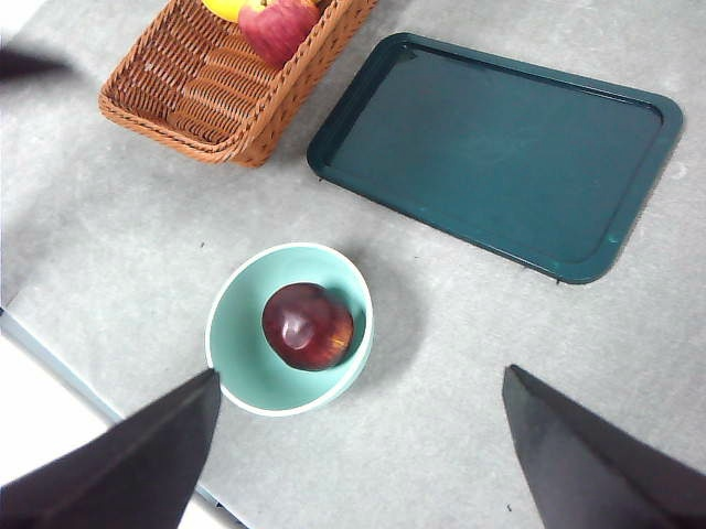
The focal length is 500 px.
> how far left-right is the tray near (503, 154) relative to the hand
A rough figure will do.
Roughly 4 inches right.
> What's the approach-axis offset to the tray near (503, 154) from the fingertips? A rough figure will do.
12 inches in the pointing direction.
